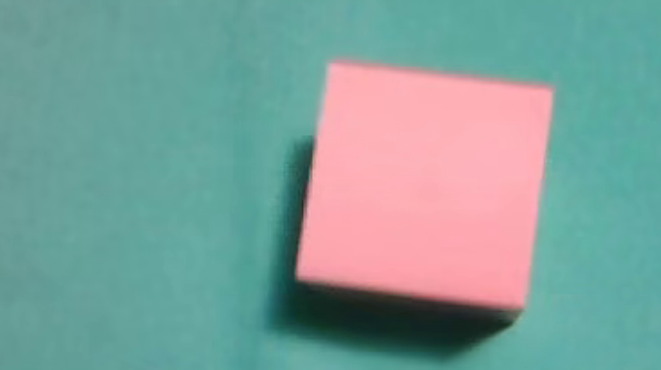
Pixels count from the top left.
Before I do anything, I need to know how wide the pink cube @ (423, 201) is.
a: 6 cm
b: 3 cm
b
